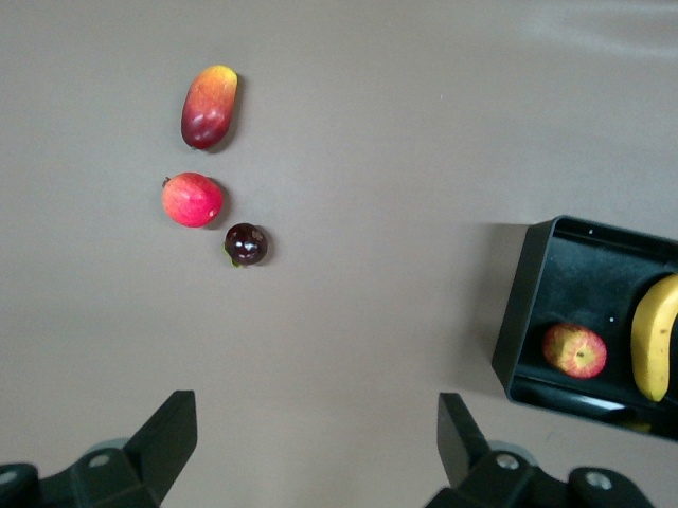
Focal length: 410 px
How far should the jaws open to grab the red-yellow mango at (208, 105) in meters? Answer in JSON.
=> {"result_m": 0.063}
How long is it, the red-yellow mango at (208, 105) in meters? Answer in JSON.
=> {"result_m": 0.115}
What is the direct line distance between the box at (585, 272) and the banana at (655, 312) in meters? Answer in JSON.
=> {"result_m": 0.098}
